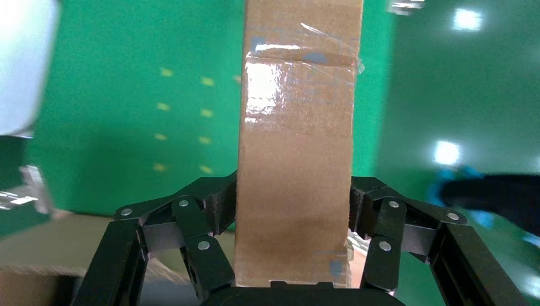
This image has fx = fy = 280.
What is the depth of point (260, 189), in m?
0.124
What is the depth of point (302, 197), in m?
0.125
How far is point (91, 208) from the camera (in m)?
0.450
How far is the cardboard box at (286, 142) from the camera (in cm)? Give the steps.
Actual size ≈ 4.9 cm
Edges: (240, 140), (351, 145)
Size in pixels = √((351 - 240)² + (145 - 140)²) = 111 px
Depth = focal length · actual size / size in pixels = 280 · 4.9 / 111 = 12.4 cm
